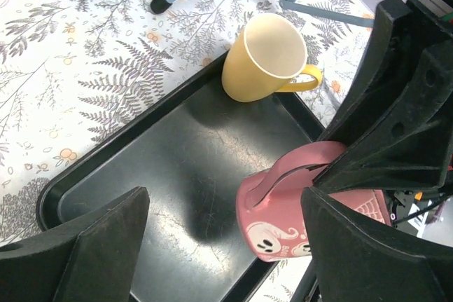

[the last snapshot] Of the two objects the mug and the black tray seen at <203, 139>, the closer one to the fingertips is the black tray.
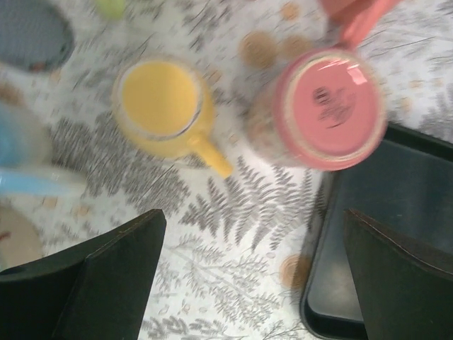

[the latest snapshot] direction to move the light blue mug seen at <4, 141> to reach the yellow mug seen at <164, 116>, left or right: right
